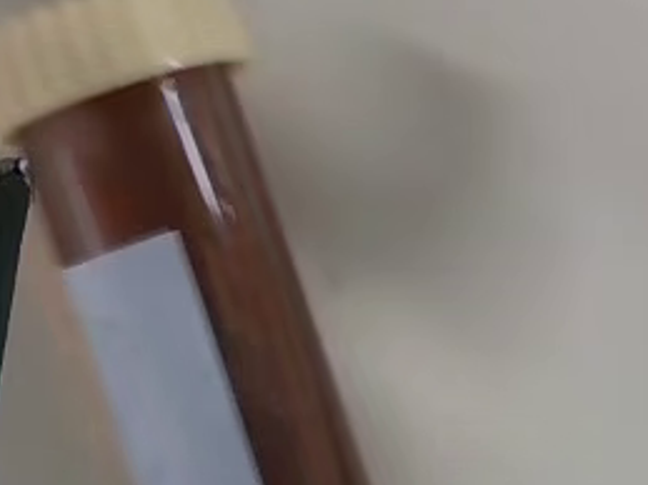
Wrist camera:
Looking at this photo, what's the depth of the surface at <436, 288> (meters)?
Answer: Its depth is about 0.140 m.
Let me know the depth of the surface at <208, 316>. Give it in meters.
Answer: Somewhere near 0.116 m.
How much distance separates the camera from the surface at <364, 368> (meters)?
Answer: Roughly 0.139 m from the viewpoint.
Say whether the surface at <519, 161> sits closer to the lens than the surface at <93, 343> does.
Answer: no
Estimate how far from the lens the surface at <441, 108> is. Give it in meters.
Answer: I'd say 0.143 m.
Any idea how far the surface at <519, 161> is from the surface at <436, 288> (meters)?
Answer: They're about 0.022 m apart.
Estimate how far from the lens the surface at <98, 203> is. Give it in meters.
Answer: I'd estimate 0.118 m.
